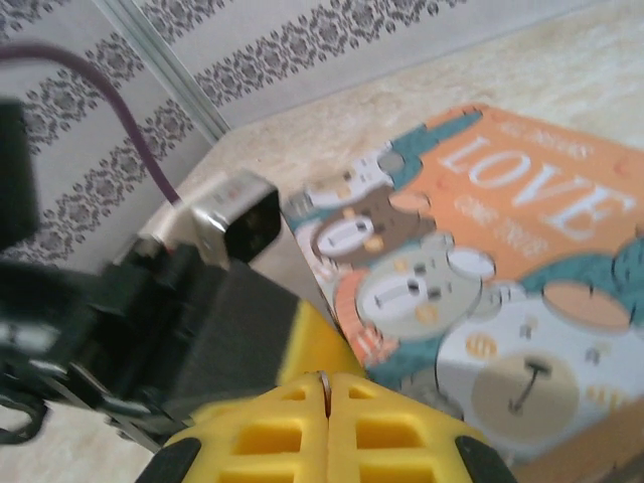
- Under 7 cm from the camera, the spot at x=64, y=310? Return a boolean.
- False
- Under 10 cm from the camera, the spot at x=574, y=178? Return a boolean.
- False
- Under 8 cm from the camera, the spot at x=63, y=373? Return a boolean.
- False
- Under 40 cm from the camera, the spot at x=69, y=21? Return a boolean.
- False
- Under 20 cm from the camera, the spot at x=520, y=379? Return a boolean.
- True
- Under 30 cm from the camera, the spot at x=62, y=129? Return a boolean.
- False
